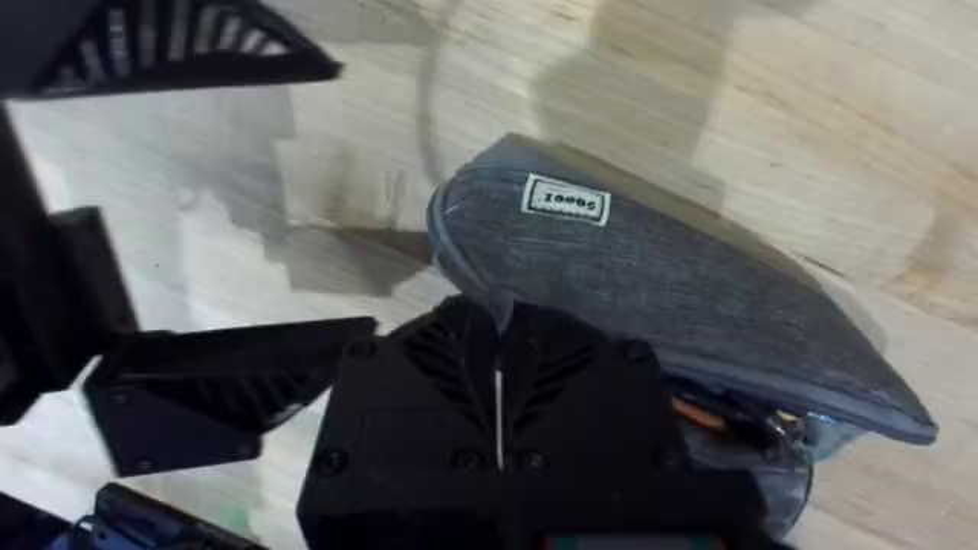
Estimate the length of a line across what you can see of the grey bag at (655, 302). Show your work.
True size ≈ 22.5 cm
Opposite edges: (473, 160), (838, 444)
Size in pixels = √((838 - 473)² + (444 - 160)²) = 462 px
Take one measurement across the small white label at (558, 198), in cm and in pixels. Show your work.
True size ≈ 3.6 cm
Opposite edges: (525, 192), (608, 207)
Size in pixels = √((608 - 525)² + (207 - 192)²) = 84 px
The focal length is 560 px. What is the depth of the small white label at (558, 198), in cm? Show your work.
Distance = focal length × true size / size in pixels = 560 × 3.6 / 84 = 24.0 cm
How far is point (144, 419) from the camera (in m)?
0.197
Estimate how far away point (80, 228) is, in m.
0.202
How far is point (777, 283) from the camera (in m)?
0.239
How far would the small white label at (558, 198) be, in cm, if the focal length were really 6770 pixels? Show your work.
Distance = focal length × true size / size in pixels = 6770 × 3.6 / 84 = 290.1 cm
